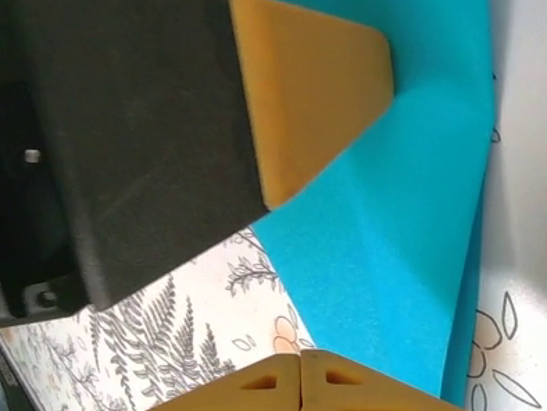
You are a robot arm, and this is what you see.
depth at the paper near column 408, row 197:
11.5 centimeters
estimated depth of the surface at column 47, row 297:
9.8 centimeters
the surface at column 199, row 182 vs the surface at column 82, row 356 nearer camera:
the surface at column 199, row 182
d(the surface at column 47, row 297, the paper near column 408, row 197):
7.2 centimeters
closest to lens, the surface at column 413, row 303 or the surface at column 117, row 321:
the surface at column 413, row 303
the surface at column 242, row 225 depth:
9.2 centimeters
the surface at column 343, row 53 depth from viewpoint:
9.5 centimeters
